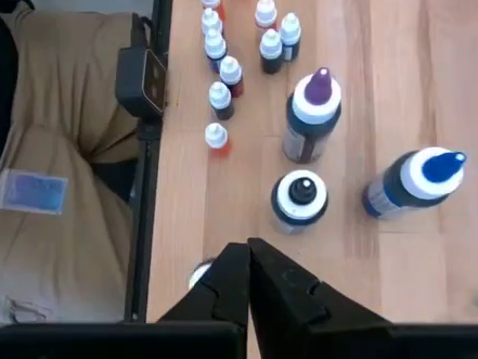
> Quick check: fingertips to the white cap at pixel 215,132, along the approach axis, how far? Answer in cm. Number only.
17.0
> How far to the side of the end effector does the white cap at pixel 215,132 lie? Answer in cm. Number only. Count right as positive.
-1.0
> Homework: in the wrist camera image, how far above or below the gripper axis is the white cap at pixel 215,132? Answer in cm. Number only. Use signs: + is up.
0.3
